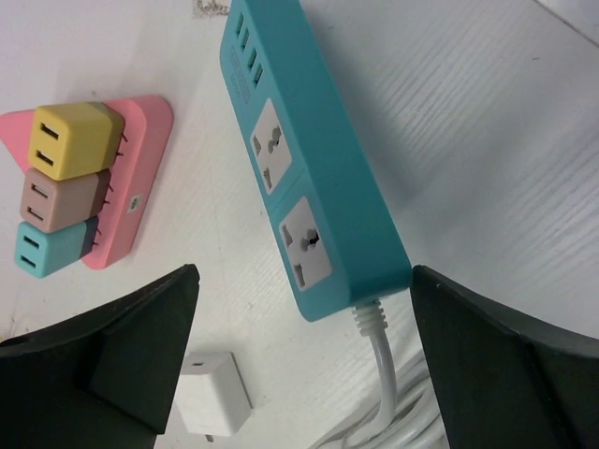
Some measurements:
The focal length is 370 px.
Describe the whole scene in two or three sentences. A teal power strip with a pale cable lies on a light surface, between two dark gripper fingers at the bottom of the view. To its left is a pink object with yellow, brownish-pink and light blue blocks on it, each with two dark slots. A small white block sits near the bottom left.
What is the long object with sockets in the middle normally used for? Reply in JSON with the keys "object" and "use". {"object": "power strip", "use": "supplying electricity to several plugged-in devices"}
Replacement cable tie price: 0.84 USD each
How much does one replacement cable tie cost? One replacement cable tie costs 0.84 USD.
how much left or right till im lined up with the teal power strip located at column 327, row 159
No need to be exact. Right by 1 cm.
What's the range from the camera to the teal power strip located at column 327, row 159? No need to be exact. 15 cm.
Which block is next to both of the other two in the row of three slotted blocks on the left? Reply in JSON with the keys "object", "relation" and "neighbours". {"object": "brownish-pink block", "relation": "between", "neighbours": ["yellow block", "light blue block"]}
